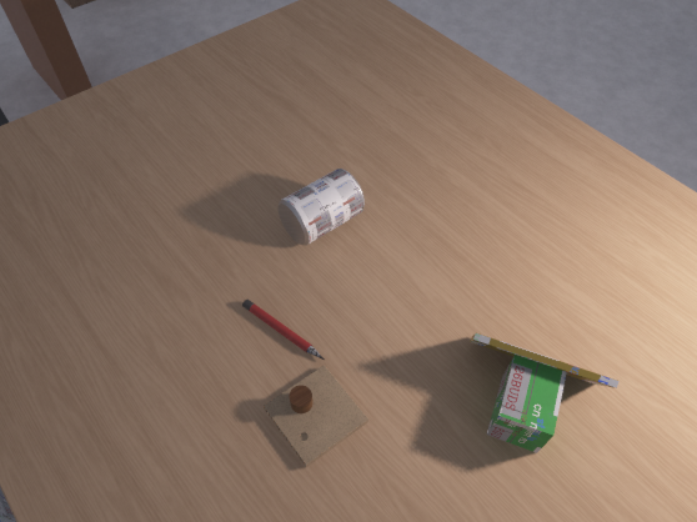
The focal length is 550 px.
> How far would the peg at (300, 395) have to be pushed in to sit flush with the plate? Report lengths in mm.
~22 mm.
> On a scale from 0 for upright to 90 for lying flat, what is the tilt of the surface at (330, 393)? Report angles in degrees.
~90°.
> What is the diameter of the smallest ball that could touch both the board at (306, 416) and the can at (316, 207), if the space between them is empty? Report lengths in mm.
~188 mm.
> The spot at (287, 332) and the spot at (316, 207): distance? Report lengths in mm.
~182 mm.
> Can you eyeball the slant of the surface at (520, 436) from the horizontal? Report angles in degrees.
~90°.
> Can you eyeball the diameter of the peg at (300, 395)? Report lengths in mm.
~27 mm.
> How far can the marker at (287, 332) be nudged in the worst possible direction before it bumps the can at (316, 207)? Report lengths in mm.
~115 mm.
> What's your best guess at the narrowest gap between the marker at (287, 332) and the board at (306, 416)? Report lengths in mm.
~9 mm.
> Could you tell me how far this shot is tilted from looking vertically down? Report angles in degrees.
~37°.
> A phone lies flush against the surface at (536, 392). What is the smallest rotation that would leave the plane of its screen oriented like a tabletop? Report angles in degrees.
~0°.
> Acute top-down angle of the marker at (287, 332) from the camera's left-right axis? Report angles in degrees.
~38°.
